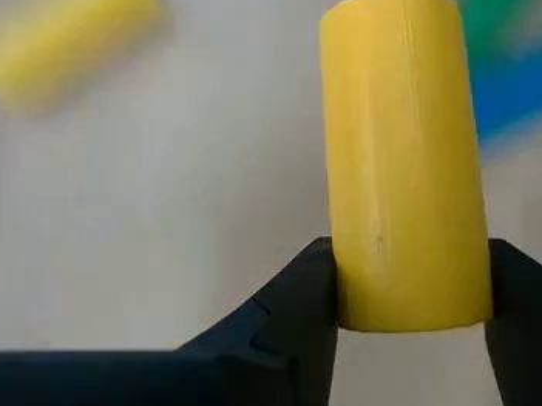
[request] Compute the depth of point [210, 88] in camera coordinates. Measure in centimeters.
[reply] about 22.6 centimetres
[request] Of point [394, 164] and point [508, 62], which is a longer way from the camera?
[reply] point [508, 62]
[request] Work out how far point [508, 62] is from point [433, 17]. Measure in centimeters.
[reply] about 15.1 centimetres
